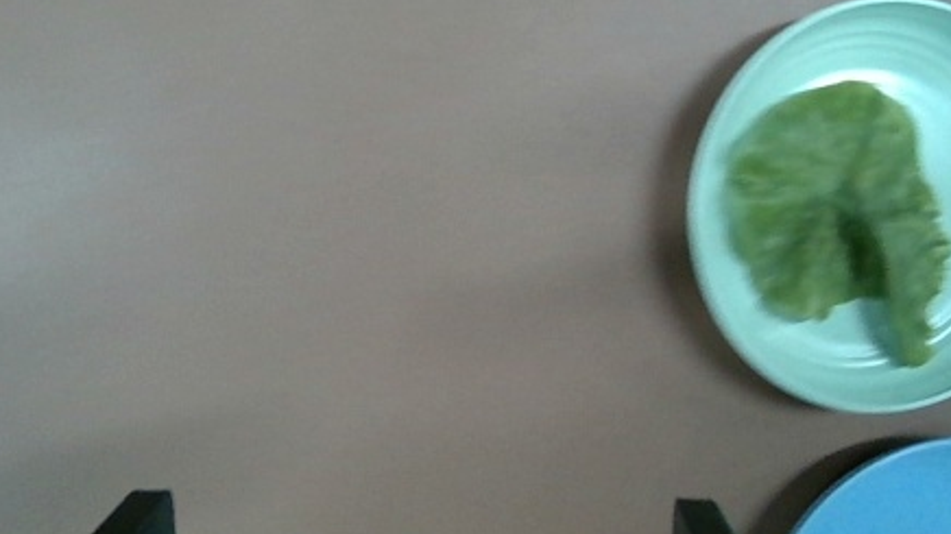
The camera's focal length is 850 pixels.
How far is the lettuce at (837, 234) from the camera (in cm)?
42.5
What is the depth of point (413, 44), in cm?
39.2
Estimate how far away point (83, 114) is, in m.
0.375
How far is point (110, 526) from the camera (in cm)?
13.8
